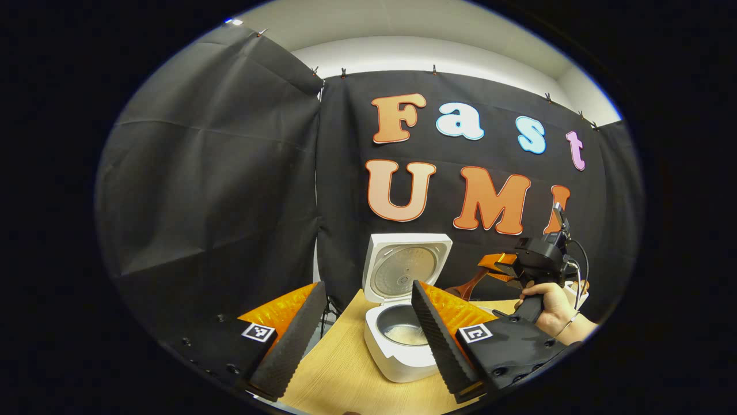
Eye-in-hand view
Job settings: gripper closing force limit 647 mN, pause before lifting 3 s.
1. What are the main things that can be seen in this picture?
Black curtains with colourful letters, a wooden table, an open white rice cooker, gripper jaws, and a hand holding another black and orange device.
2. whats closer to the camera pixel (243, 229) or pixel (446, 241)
Pixel (446, 241), I think.
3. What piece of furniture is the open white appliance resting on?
A wooden table
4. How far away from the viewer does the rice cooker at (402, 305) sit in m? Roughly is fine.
0.48 meters.
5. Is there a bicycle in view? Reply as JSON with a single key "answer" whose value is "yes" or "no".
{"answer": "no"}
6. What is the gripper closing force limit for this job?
647 mN
